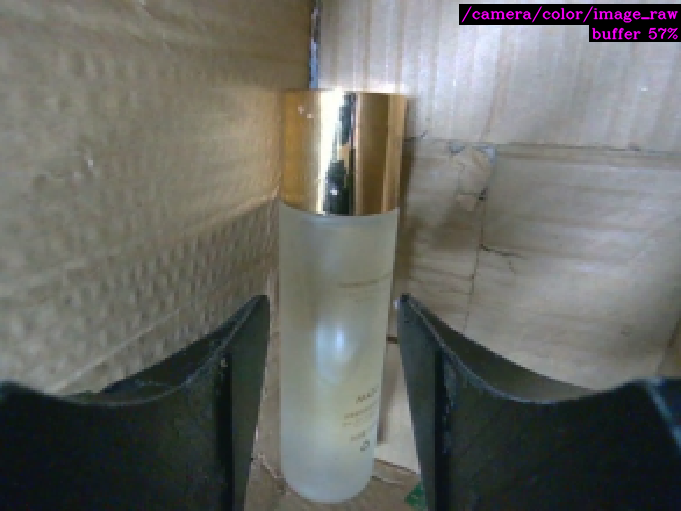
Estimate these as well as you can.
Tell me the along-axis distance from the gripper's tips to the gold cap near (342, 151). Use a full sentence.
Depth-wise, along the approach, the gold cap near (342, 151) lies in front of the fingers by 3.6 cm.
